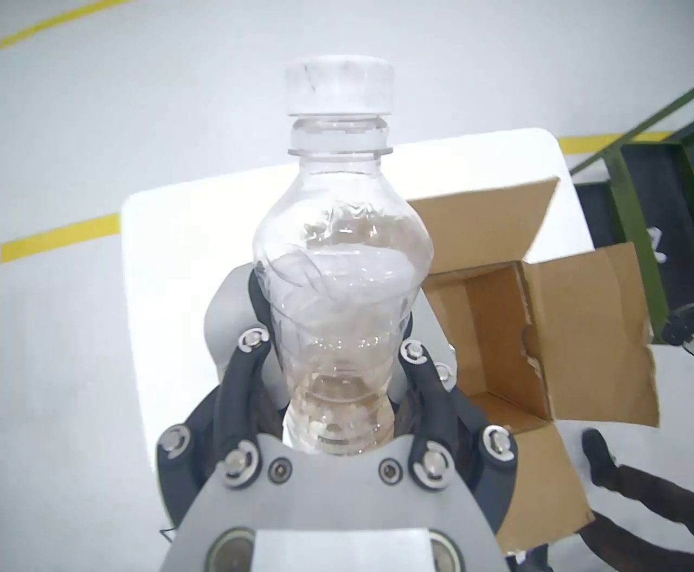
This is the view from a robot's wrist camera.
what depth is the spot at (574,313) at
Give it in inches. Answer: Approximately 13.0 inches.
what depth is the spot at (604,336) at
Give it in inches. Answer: Approximately 12.1 inches.
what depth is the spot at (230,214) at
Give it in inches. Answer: Approximately 20.9 inches.
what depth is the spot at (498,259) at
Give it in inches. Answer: Approximately 14.3 inches.
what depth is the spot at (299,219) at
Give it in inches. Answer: Approximately 3.3 inches.
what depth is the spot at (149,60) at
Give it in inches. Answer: Approximately 48.9 inches.
